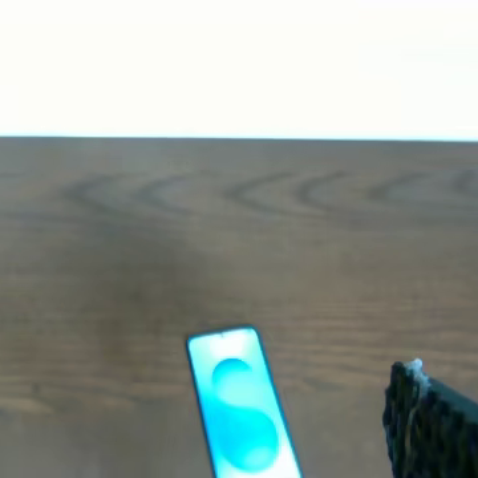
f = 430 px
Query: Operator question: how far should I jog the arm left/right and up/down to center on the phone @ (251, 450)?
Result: Shift it 2.1 inches right and 10.3 inches down.
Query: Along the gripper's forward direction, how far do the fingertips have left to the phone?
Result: The phone: 7.3 inches.
